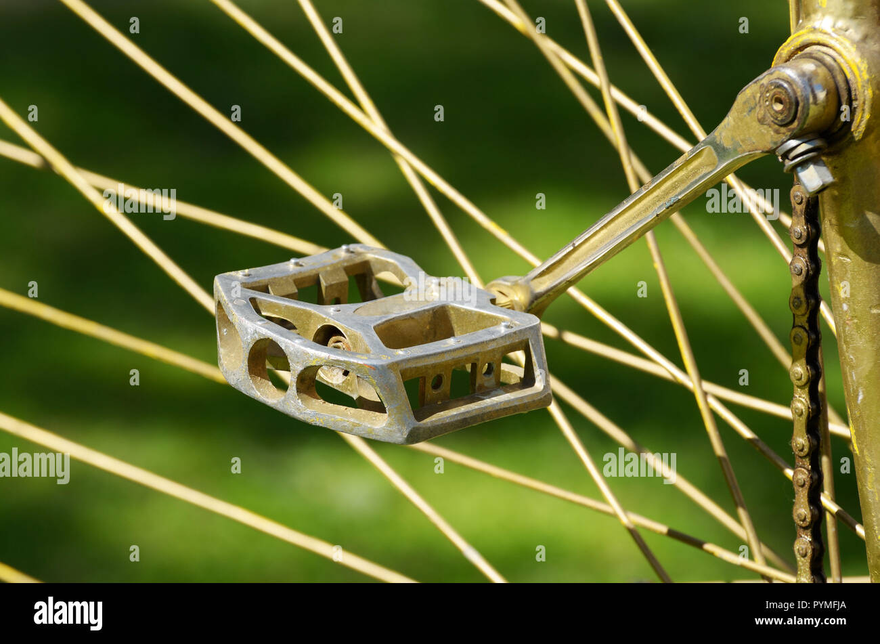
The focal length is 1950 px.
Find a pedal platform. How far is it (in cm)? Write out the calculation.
Position in the image: (375, 345)
Edge pixels: (216, 318), (546, 374)
Size in pixels = sqrt((546 - 216)**2 + (374 - 318)**2) = 335 px
Actual size ~ 11.1 cm
Depth = focal length * actual size / size in pixels = 1950 * 11.1 / 335 = 64.6 cm
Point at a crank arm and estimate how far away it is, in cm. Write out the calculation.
Position in the image: (698, 170)
Edge pixels: (501, 305), (839, 76)
Size in pixels = sqrt((839 - 501)**2 + (305 - 76)**2) = 408 px
Actual size ~ 12.7 cm
Depth = focal length * actual size / size in pixels = 1950 * 12.7 / 408 = 60.7 cm
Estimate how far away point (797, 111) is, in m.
0.587
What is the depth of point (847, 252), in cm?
60.7
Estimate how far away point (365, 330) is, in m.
0.640
